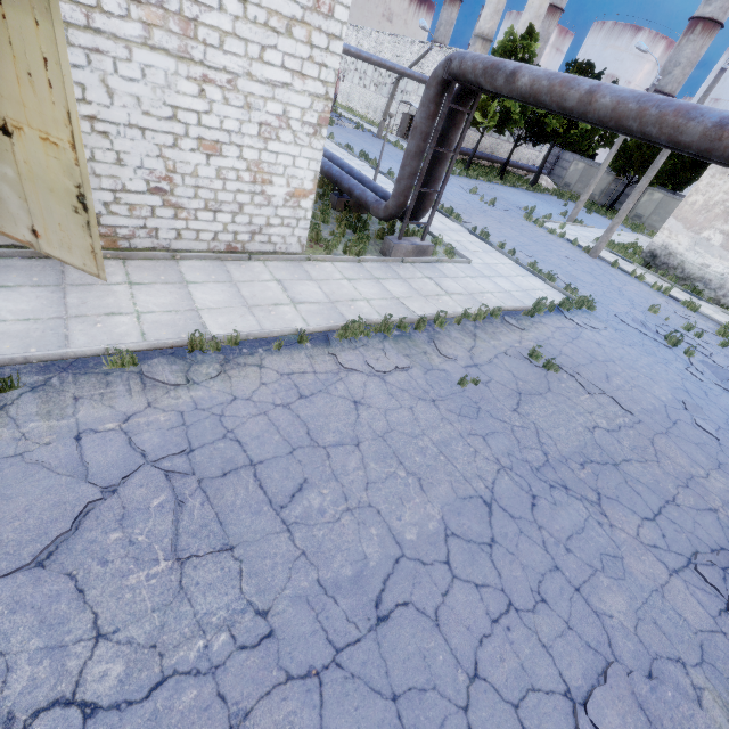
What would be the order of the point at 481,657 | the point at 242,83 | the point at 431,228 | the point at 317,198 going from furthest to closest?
the point at 431,228 → the point at 317,198 → the point at 242,83 → the point at 481,657

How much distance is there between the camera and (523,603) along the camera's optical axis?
4484mm

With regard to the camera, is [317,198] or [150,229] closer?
[150,229]

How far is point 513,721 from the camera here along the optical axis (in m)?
3.57

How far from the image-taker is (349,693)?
339 cm

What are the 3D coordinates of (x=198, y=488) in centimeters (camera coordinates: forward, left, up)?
(441, 201, -150)

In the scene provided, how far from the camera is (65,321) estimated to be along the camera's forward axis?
5.89m

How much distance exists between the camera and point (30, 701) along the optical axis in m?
2.83

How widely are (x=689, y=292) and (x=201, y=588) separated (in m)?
26.3

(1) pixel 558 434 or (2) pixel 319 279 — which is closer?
(1) pixel 558 434

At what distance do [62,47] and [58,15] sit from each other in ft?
0.98

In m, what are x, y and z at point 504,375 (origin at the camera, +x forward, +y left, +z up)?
(8.38, -3.21, -0.25)

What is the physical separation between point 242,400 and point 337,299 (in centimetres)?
409

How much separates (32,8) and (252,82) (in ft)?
12.2

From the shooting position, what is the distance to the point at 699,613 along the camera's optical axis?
507 centimetres

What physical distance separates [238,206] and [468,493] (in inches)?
313

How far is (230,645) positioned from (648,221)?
48.4 m

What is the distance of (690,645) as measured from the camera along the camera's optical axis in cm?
468

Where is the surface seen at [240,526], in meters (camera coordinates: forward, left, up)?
(4.24, 1.44, -1.89)

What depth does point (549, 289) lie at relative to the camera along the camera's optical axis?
1399 cm

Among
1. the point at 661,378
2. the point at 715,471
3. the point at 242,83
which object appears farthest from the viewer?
the point at 661,378

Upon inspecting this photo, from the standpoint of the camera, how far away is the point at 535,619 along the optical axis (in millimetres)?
4379

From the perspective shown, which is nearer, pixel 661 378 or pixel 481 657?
pixel 481 657
